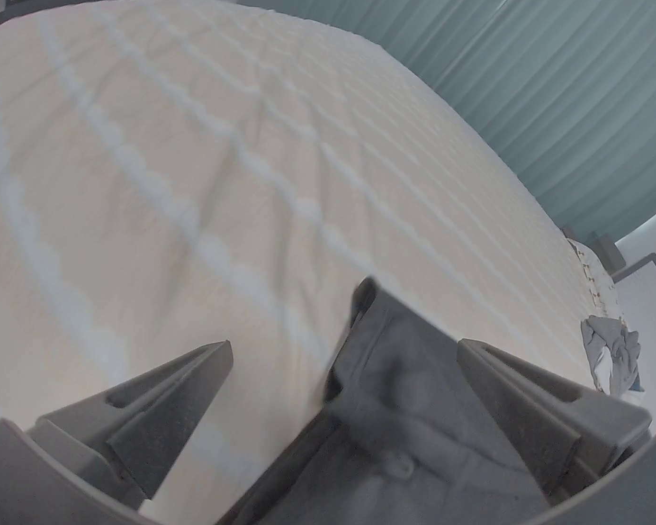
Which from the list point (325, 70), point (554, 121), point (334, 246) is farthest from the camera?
point (554, 121)

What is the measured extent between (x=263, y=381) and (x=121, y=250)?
0.099 meters

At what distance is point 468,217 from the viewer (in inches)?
13.48

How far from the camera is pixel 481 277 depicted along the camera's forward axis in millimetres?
276

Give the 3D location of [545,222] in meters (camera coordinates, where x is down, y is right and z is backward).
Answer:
(-0.141, 0.947, -0.830)

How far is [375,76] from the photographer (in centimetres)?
50.9

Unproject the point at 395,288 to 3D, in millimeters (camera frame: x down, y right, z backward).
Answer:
(21, 54, -194)

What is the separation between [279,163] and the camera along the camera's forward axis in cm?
19.1

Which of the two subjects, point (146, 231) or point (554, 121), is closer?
point (146, 231)

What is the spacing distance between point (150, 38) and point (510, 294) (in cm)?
57.3

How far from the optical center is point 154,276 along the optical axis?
112 millimetres

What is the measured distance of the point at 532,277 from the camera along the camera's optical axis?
39.3 centimetres

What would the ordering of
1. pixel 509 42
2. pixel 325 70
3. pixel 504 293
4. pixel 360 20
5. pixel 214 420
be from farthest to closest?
1. pixel 360 20
2. pixel 509 42
3. pixel 325 70
4. pixel 504 293
5. pixel 214 420

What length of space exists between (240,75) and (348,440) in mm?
344

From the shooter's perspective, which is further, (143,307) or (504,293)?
(504,293)

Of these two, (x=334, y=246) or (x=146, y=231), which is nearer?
(x=146, y=231)

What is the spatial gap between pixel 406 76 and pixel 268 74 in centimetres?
79.0

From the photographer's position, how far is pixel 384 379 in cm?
14.7

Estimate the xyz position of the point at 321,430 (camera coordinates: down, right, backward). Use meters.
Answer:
(0.087, -0.004, -0.116)

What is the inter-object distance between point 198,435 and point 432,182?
1.233 feet

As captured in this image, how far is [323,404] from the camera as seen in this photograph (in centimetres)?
12.7

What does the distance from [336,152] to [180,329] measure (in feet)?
0.692

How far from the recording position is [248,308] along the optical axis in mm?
133
